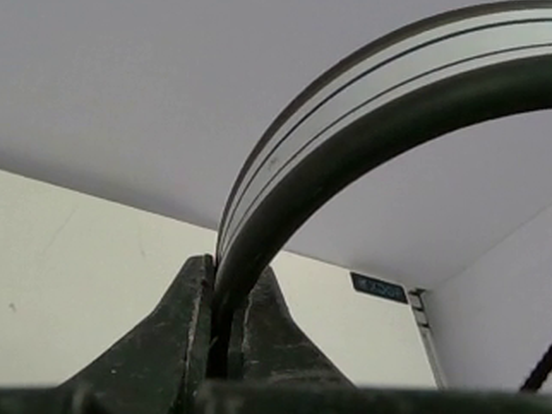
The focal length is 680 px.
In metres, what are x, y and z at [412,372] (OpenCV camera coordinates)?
(0.187, 0.228, 0.933)

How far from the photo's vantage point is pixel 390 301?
1000 mm

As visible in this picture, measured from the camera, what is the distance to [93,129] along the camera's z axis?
28.07 inches

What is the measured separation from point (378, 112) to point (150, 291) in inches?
26.49

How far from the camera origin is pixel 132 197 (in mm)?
806

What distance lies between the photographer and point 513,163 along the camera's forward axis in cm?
87.0

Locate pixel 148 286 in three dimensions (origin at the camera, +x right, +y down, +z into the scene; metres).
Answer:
(-0.143, 0.089, 0.750)

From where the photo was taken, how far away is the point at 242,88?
2.308 ft

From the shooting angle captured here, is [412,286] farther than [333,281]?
Yes

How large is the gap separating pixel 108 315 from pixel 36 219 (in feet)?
0.428

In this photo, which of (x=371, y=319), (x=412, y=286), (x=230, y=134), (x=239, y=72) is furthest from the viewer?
(x=412, y=286)

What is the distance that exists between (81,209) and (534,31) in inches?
27.85

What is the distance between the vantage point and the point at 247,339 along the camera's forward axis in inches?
3.84

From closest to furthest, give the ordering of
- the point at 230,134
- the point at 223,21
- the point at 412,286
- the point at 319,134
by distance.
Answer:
the point at 319,134 → the point at 223,21 → the point at 230,134 → the point at 412,286

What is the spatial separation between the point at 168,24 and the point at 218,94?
101 millimetres

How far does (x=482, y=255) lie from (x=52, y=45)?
27.33 inches

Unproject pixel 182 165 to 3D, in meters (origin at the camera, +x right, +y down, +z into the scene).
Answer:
(-0.108, -0.049, 0.777)

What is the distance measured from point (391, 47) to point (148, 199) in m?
0.714

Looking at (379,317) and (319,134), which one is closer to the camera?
(319,134)

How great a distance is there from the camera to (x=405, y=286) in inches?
41.72

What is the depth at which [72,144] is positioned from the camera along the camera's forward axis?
724 millimetres

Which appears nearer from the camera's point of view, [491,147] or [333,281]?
[491,147]

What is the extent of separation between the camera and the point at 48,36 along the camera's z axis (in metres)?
0.617
